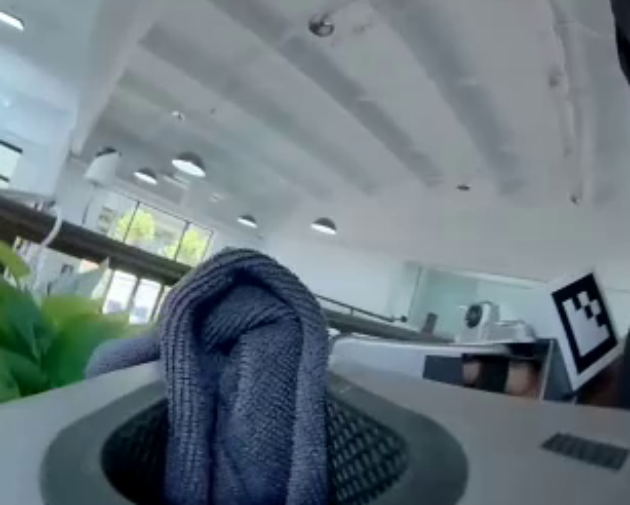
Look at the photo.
Input: From pixel (454, 1), how far is the grey cloth near (249, 389)?
Output: Approx. 3.1 metres
Input: pixel (530, 140) vs pixel (171, 31), which is further away
Output: Pixel (530, 140)
Input: Need depth of pixel (249, 267) from the camera.
Output: Approx. 0.1 metres
